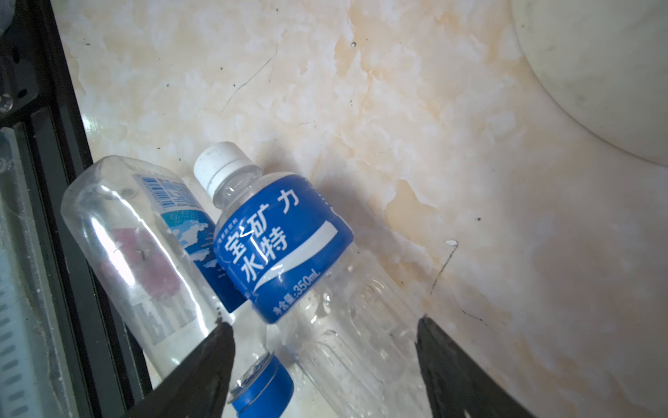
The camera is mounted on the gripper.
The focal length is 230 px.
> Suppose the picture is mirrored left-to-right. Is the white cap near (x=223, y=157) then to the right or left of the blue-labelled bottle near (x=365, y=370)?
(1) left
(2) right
(2) right
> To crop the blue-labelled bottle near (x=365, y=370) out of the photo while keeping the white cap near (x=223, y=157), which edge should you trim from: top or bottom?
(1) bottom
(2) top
(1) bottom
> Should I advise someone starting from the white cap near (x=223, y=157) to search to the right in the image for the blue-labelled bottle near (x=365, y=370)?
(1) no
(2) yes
(2) yes
